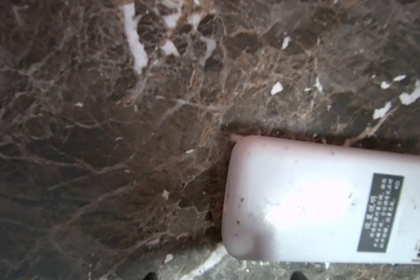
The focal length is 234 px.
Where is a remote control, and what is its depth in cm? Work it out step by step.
Location: (311, 203)
Endpoints: (344, 263), (357, 148)
Size in the image = √((357 − 344)² + (263 − 148)²) = 116 px
Actual size ≈ 5.3 cm
Distance from the camera = focal length × actual size / size in the image = 234 × 5.3 / 116 = 10.7 cm
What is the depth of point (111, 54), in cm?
9.9
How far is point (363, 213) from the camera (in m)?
0.11
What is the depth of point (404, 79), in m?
0.12
